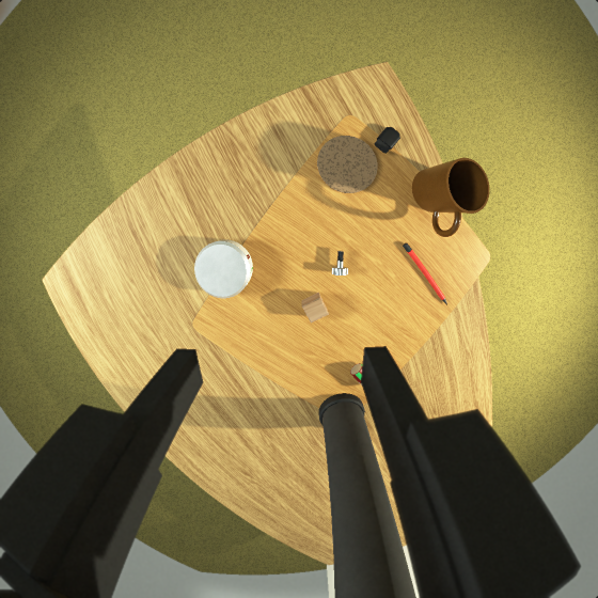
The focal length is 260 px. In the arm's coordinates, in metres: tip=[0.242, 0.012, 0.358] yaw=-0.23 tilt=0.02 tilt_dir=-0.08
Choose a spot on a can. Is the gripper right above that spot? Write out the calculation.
Can: pixel (223, 268)
Spot straight below the gripper: (291, 254)
Error right in the image ≈ -0.097 m
Error up in the image ≈ -0.010 m
Image right, in the arm's axes = (cos(yaw), sin(yaw)) = (cos(-0.23), sin(-0.23)) = (0.974, -0.228)
Image up, in the arm's axes = (-sin(yaw), cos(yaw)) = (0.228, 0.974)
Move = error right × image right + error up × image up = -0.097 × (0.974, -0.228) + (-0.010) × (0.228, 0.974) = (-0.097, 0.012) m
New position = tip + move = (0.242, 0.012) + (-0.097, 0.012) = (0.145, 0.024) m
Length of the move = √((-0.097)² + 0.012²) = 0.098 m
Lined up (within 0.02 m)? 0.098 ≥ 0.02, so no
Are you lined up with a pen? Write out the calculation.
Pen: pixel (424, 271)
Spot straight below the gripper: (291, 254)
Error right in the image ≈ 0.215 m
Error up in the image ≈ -0.029 m
Image right, in the arm's axes = (cos(yaw), sin(yaw)) = (cos(-0.23), sin(-0.23)) = (0.974, -0.228)
Image up, in the arm's axes = (-sin(yaw), cos(yaw)) = (0.228, 0.974)
Move = error right × image right + error up × image up = 0.215 × (0.974, -0.228) + (-0.029) × (0.228, 0.974) = (0.203, -0.077) m
New position = tip + move = (0.242, 0.012) + (0.203, -0.077) = (0.445, -0.065) m
Length of the move = √(0.203² + (-0.077)²) = 0.217 m
Lined up (within 0.02 m)? 0.217 ≥ 0.02, so no
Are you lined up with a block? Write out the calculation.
Block: pixel (314, 308)
Spot straight below the gripper: (291, 254)
Error right in the image ≈ 0.031 m
Error up in the image ≈ -0.076 m
Image right, in the arm's axes = (cos(yaw), sin(yaw)) = (cos(-0.23), sin(-0.23)) = (0.974, -0.228)
Image up, in the arm's axes = (-sin(yaw), cos(yaw)) = (0.228, 0.974)
Move = error right × image right + error up × image up = 0.031 × (0.974, -0.228) + (-0.076) × (0.228, 0.974) = (0.013, -0.081) m
New position = tip + move = (0.242, 0.012) + (0.013, -0.081) = (0.255, -0.069) m
Length of the move = √(0.013² + (-0.081)²) = 0.082 m
Lined up (within 0.02 m)? 0.082 ≥ 0.02, so no
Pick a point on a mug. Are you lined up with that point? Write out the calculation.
Mug: pixel (461, 188)
Spot straight below the gripper: (291, 254)
Error right in the image ≈ 0.262 m
Error up in the image ≈ 0.110 m
Image right, in the arm's axes = (cos(yaw), sin(yaw)) = (cos(-0.23), sin(-0.23)) = (0.974, -0.228)
Image up, in the arm's axes = (-sin(yaw), cos(yaw)) = (0.228, 0.974)
Move = error right × image right + error up × image up = 0.262 × (0.974, -0.228) + 0.110 × (0.228, 0.974) = (0.280, 0.047) m
New position = tip + move = (0.242, 0.012) + (0.280, 0.047) = (0.522, 0.059) m
Length of the move = √(0.280² + 0.047²) = 0.284 m
Lined up (within 0.02 m)? 0.284 ≥ 0.02, so no
